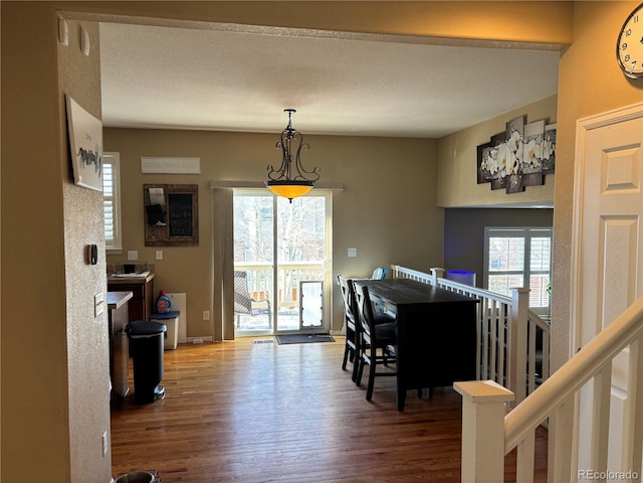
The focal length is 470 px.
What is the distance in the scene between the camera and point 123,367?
13.2 ft

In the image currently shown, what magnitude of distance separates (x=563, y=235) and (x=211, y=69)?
2581 millimetres

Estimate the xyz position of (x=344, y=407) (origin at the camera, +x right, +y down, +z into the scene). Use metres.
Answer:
(0.19, 1.36, 3.88)

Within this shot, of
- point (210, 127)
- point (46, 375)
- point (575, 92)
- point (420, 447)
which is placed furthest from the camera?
point (210, 127)

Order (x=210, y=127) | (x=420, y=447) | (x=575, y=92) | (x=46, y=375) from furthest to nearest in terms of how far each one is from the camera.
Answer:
(x=210, y=127) → (x=420, y=447) → (x=575, y=92) → (x=46, y=375)

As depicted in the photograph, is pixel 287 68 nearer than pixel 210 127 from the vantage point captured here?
Yes

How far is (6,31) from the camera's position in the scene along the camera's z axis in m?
1.83

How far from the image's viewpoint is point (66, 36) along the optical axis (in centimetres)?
196

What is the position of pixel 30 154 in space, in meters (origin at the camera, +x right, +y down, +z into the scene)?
(-1.15, -0.34, 1.87)

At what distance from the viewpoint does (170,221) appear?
5.84 m

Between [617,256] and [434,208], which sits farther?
[434,208]

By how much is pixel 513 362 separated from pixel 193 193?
13.4 ft

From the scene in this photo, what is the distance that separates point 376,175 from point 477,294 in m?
2.69

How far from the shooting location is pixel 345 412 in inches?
149

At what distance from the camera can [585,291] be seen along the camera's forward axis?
2.27 metres

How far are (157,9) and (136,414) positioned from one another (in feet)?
10.0

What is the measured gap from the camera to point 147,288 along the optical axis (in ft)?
18.0

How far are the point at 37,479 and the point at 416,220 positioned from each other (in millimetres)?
5337

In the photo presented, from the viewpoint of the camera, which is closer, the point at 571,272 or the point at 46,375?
the point at 46,375

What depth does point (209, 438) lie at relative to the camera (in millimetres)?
3340

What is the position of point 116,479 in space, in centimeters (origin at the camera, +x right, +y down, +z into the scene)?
(-112, 130, 258)

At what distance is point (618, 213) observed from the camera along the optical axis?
2061mm

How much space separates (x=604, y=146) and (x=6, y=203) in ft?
8.39
